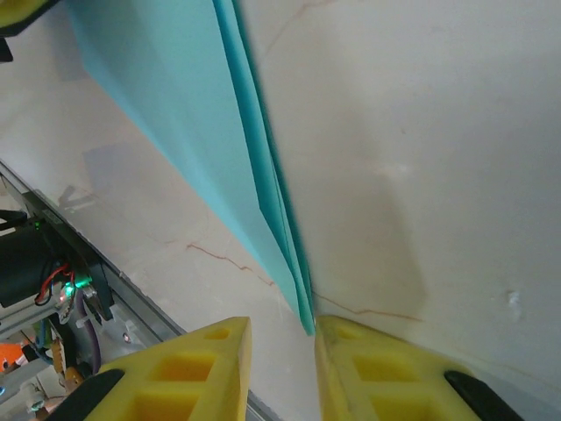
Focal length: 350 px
Along the camera's viewing axis, the surface at (236,162) is 95 mm out.
Depth comparison of the surface at (181,130) and the surface at (262,95): the farther is the surface at (181,130).
Measured point to point, the surface at (236,162) and the surface at (278,361) are 74 mm apart.
The surface at (479,291) sits 60 mm from the camera.
As far as I can tell, the surface at (278,361) is 124 mm from the camera.
From where the picture was taken, the surface at (301,181) is about 81 mm away.
In this image, the depth of the surface at (321,176) is roughly 76 mm.
